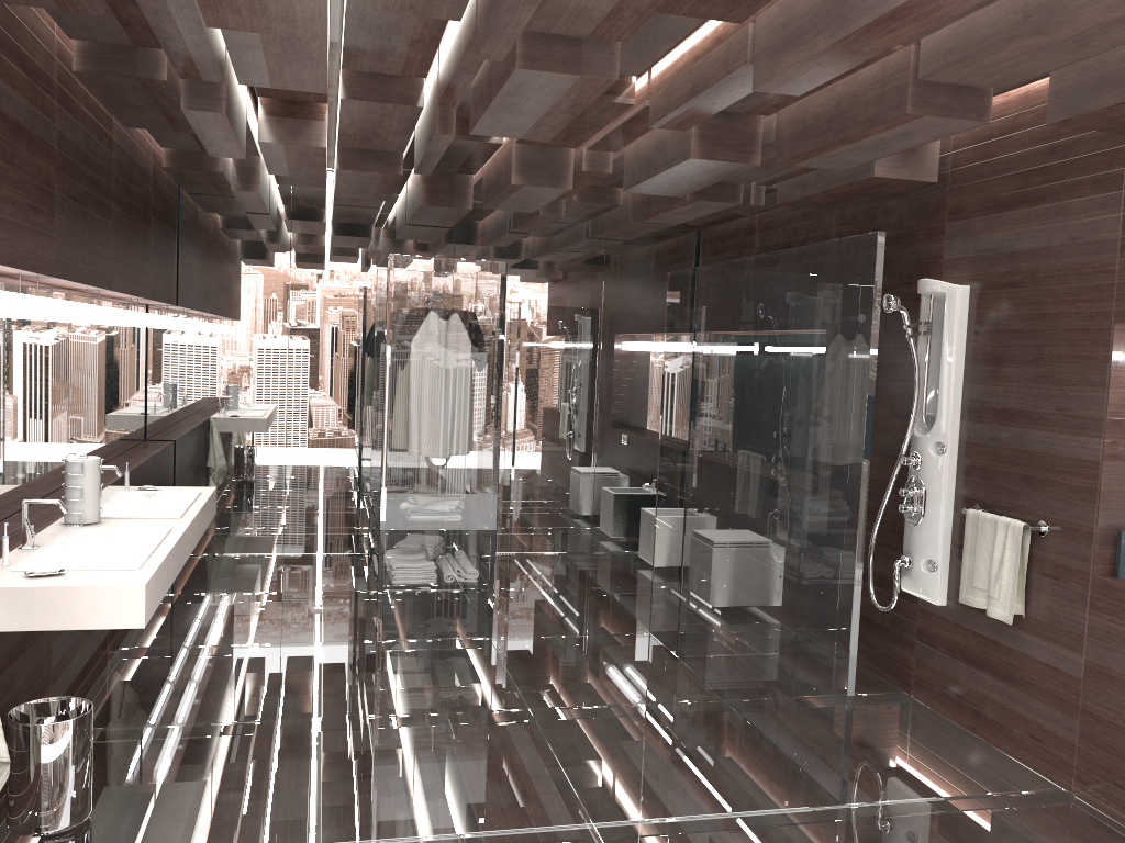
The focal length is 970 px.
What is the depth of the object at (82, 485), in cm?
369.2
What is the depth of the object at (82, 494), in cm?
368.8
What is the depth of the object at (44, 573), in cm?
289.2
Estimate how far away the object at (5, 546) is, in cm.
298.8
